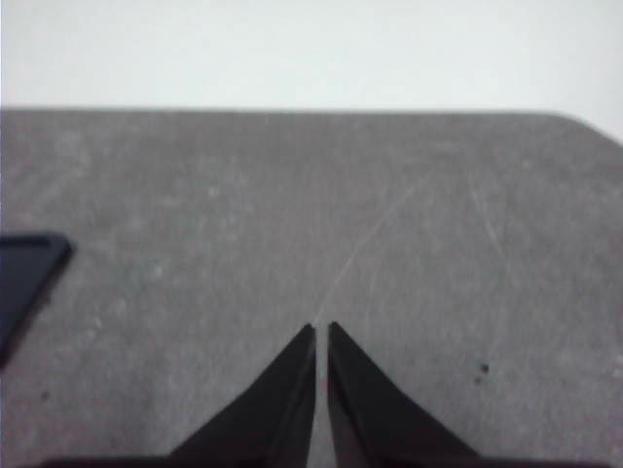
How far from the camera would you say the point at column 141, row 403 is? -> Approximately 10 inches.
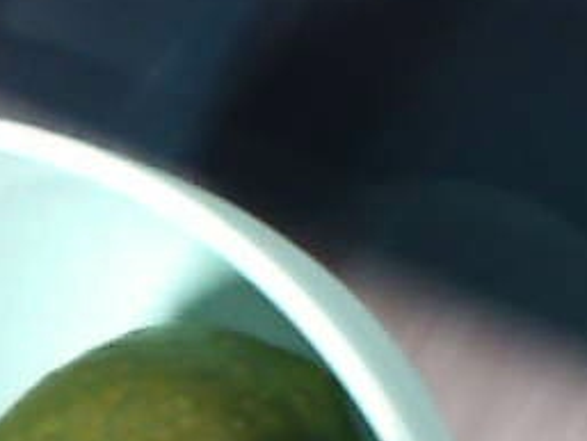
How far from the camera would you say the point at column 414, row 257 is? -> Approximately 8 inches.
